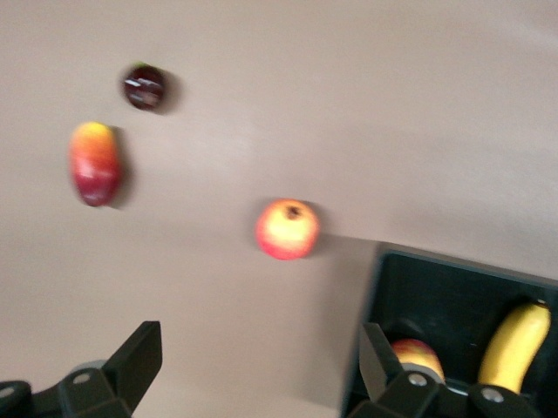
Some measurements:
### How far would my fingertips travel in a straight line to get to the banana @ (520, 335) (centimetres)? Just the number.
38.3

### right shift needed to reach the apple @ (288, 226)?
Yes.

### What distance separates the apple @ (288, 226) from the camera (centimetres)? Just the number.
40.1

### how far up or down should you move the gripper, in its own frame, to line up on the apple @ (288, 226) (centimetres)? Just the number. Positive means down.
-2.5

